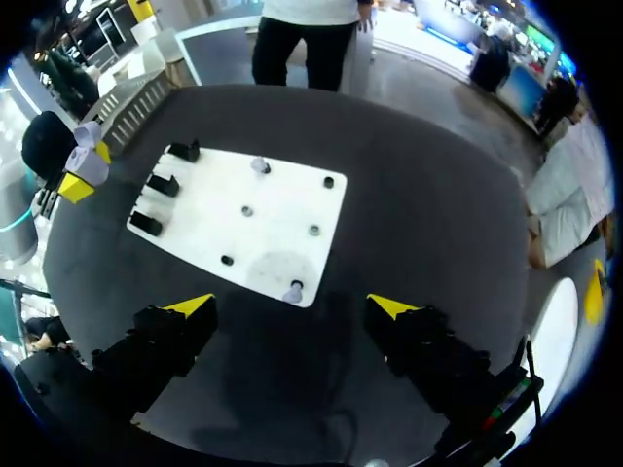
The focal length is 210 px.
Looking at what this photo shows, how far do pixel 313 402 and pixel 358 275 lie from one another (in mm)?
154

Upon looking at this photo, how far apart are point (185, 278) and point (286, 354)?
0.148 m

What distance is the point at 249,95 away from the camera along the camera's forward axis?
1.038ft

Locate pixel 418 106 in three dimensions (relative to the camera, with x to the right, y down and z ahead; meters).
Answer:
(0.927, -0.943, 1.209)

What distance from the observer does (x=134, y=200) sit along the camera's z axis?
0.262m

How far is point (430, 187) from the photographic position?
0.232 meters

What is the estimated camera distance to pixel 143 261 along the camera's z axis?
0.229 metres

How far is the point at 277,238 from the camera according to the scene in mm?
222

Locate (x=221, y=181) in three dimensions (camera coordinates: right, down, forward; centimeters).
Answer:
(-10.1, -5.9, 25.1)

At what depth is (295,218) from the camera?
22.7 cm

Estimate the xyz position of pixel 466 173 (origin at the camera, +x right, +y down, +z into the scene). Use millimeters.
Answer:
(259, -83, 233)

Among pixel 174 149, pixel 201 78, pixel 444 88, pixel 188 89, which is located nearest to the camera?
pixel 174 149

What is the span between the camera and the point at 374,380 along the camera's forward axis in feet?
0.549

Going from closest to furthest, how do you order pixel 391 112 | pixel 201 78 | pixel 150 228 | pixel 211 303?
pixel 211 303
pixel 150 228
pixel 391 112
pixel 201 78

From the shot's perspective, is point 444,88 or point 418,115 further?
point 444,88

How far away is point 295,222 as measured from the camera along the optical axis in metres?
0.226

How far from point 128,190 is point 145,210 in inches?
3.38

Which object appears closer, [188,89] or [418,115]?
[188,89]

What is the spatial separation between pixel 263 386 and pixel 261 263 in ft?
0.471

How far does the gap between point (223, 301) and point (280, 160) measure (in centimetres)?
18.8

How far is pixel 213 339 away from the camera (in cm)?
19.5

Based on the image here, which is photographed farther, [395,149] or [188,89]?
[188,89]

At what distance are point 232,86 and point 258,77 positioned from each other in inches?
22.26
